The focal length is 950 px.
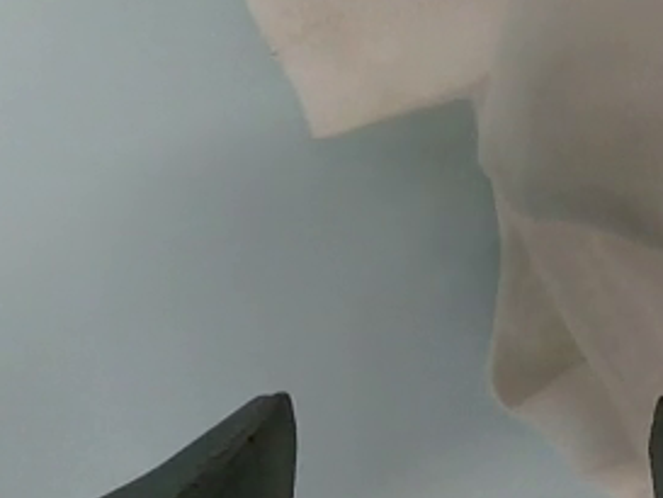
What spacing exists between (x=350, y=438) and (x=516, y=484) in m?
0.037

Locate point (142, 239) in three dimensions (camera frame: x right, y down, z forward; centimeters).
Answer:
(-3.4, -0.1, 18.2)

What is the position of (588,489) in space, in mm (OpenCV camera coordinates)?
(55, 51, 195)

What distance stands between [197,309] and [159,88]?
0.040 m

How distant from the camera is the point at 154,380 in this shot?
188 millimetres

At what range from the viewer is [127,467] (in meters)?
0.191

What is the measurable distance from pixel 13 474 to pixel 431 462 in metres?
0.082

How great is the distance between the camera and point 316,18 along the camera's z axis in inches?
6.71

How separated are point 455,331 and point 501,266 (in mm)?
17

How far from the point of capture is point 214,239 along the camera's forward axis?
183 mm

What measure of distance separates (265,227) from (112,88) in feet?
0.115

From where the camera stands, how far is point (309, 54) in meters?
0.172

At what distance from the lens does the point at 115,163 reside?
0.179 meters

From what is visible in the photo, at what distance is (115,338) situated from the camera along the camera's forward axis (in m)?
0.186

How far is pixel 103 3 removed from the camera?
0.570 feet

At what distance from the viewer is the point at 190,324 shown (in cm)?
18.6

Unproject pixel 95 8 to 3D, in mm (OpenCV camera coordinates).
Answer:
(-39, -40, 174)

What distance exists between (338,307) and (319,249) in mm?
12
